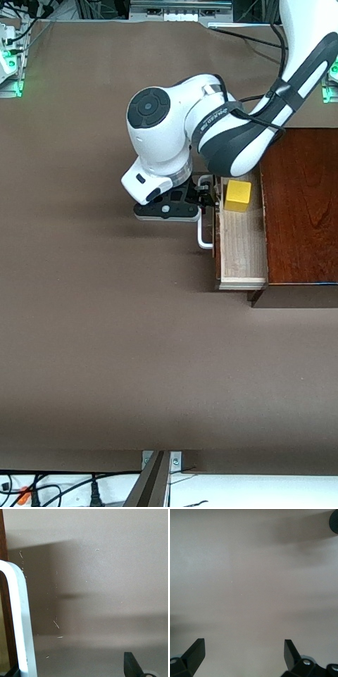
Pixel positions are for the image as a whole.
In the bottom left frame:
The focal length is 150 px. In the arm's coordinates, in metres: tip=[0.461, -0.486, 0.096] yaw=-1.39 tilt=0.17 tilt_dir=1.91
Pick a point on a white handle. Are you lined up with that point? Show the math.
White handle: at (20, 620)
Spot straight below the gripper: (92, 626)
Offset right in the picture ≈ -0.029 m
Offset up in the picture ≈ 0.053 m
Picture right, in the arm's axes = (cos(yaw), sin(yaw)) = (cos(-1.39), sin(-1.39)) = (0.180, -0.984)
Picture up, in the arm's axes = (-sin(yaw), cos(yaw)) = (0.984, 0.180)
Move = offset right · picture right + offset up · picture up = -0.029 · (0.180, -0.984) + 0.053 · (0.984, 0.180) = (0.047, 0.038) m
Target = tip + move = (0.461, -0.486) + (0.047, 0.038) = (0.508, -0.448) m
Length of the move = √(0.047² + 0.038²) = 0.060 m
Lined up (within 0.02 m)? 0.060 ≥ 0.02, so no
